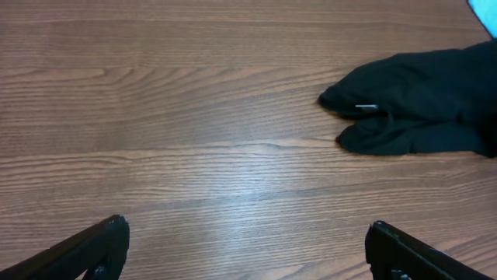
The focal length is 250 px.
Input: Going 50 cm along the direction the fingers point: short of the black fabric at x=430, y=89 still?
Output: no
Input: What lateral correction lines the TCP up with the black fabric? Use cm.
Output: right by 27.7 cm
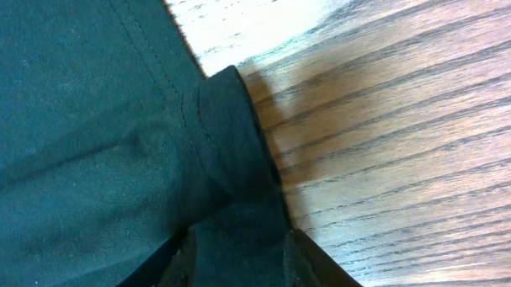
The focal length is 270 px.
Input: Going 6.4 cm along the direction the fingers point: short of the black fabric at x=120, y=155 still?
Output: no
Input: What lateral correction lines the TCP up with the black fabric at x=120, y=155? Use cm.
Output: left by 5.3 cm
